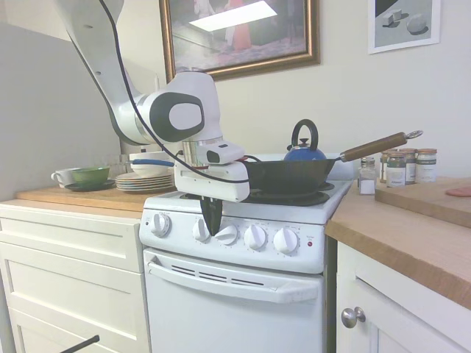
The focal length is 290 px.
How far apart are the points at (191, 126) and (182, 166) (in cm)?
15.5
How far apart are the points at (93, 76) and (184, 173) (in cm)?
26.1
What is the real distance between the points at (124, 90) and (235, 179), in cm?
27.0
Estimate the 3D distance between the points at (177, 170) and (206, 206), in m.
0.108
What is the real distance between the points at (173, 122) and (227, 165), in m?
0.129
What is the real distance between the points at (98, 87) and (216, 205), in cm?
32.3
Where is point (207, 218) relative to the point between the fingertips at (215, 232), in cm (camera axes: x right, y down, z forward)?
-1.7, -3.3, -1.1
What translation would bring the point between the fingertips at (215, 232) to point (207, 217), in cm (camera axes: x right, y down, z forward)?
-1.5, -3.7, -1.4
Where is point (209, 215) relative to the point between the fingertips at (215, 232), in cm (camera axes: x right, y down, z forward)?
-1.2, -4.2, -1.7
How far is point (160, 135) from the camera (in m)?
0.496
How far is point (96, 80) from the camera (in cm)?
52.5
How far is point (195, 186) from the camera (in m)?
0.639
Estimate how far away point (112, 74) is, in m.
0.528
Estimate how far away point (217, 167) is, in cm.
56.5
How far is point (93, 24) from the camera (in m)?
0.434
